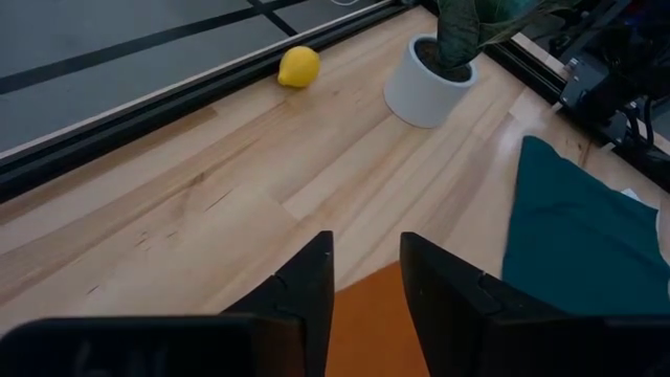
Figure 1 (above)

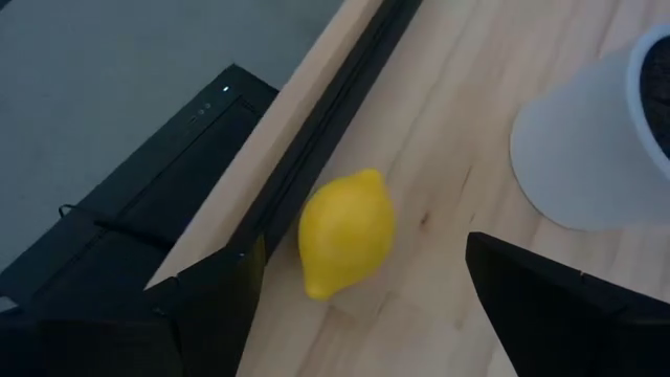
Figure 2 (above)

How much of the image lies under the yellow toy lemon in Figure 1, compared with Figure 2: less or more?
More.
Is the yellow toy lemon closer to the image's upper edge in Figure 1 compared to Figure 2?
Yes.
